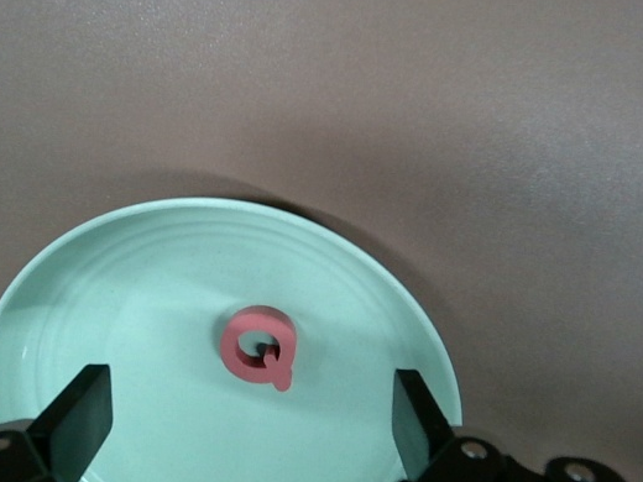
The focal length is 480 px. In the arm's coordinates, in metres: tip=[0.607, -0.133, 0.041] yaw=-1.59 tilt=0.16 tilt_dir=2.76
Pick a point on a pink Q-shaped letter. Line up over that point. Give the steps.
Pink Q-shaped letter: pixel (270, 367)
Spot straight below the gripper: (264, 334)
Offset right in the picture ≈ 0.003 m
Offset up in the picture ≈ -0.013 m
Picture right, in the arm's axes = (cos(yaw), sin(yaw)) = (cos(-1.59), sin(-1.59)) = (-0.019, -1.000)
Picture up, in the arm's axes = (-sin(yaw), cos(yaw)) = (1.000, -0.019)
Move = offset right * picture right + offset up * picture up = 0.003 * (-0.019, -1.000) + (-0.013) * (1.000, -0.019) = (-0.013, -0.003) m
New position = tip + move = (0.607, -0.133) + (-0.013, -0.003) = (0.594, -0.136) m
Length of the move = sqrt((-0.013)^2 + (-0.003)^2) = 0.013 m
Lined up before moving (within 0.02 m)? 0.013 < 0.02, so yes
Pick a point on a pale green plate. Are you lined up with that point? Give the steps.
Pale green plate: pixel (137, 289)
Spot straight below the gripper: (264, 334)
Offset right in the picture ≈ -0.053 m
Offset up in the picture ≈ 0.020 m
Picture right, in the arm's axes = (cos(yaw), sin(yaw)) = (cos(-1.59), sin(-1.59)) = (-0.019, -1.000)
Picture up, in the arm's axes = (-sin(yaw), cos(yaw)) = (1.000, -0.019)
Move = offset right * picture right + offset up * picture up = -0.053 * (-0.019, -1.000) + 0.020 * (1.000, -0.019) = (0.021, 0.053) m
New position = tip + move = (0.607, -0.133) + (0.021, 0.053) = (0.628, -0.080) m
Length of the move = sqrt(0.021^2 + 0.053^2) = 0.057 m
Lined up (within 0.02 m)? 0.057 >= 0.02, so no
